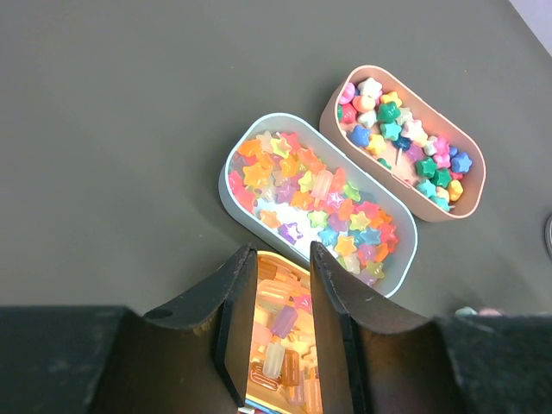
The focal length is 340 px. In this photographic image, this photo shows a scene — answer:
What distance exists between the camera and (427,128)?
381 mm

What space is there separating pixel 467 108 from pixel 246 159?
332 millimetres

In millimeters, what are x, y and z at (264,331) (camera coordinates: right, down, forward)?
(-14, 105, 284)

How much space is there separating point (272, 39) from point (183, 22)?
91 millimetres

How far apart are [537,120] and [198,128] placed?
0.498 meters

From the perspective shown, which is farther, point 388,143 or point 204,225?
point 388,143

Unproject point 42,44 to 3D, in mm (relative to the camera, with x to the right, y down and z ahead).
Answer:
(-197, -135, 276)

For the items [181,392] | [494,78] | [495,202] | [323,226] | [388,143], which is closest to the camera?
[181,392]

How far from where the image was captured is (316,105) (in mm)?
360

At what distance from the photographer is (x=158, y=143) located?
293 millimetres

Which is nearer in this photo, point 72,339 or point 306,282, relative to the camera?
point 72,339

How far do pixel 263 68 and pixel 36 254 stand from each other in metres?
0.260

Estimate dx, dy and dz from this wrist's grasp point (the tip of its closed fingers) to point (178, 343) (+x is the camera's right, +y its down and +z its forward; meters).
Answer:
(-0.015, 0.000, -0.103)

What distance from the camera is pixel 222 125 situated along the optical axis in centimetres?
31.7

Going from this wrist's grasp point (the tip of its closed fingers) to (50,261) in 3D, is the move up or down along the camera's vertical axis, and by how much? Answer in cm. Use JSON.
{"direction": "down", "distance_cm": 2.1}

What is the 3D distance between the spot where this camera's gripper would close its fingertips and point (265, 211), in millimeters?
157

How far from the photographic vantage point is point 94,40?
0.291 metres

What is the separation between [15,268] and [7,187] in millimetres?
61

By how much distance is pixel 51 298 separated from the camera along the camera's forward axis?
24.3cm

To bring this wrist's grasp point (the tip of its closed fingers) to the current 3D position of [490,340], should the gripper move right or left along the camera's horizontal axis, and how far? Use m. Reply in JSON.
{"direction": "right", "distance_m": 0.019}

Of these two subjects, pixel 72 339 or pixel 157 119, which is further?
pixel 157 119

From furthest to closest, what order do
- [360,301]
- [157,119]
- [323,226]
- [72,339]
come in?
[323,226]
[157,119]
[360,301]
[72,339]

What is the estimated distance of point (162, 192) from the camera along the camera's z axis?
28.6cm

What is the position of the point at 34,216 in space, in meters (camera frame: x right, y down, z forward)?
(-0.184, 0.006, 0.250)

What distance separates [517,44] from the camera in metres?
0.515

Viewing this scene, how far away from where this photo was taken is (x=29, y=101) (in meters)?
0.264

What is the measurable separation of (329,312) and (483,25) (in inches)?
23.15
